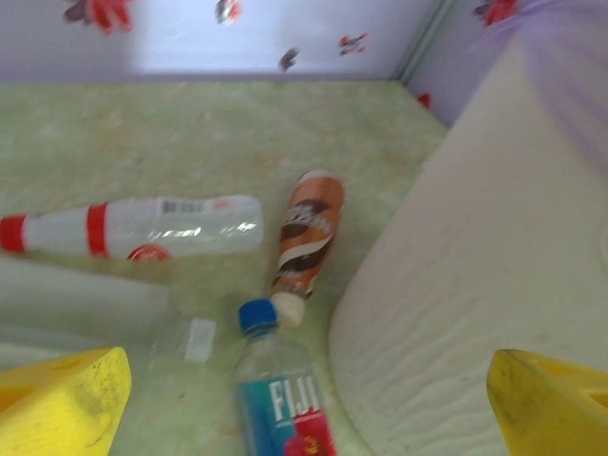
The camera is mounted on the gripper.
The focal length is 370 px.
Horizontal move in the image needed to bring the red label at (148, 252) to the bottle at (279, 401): right.
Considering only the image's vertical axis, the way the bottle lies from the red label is down.
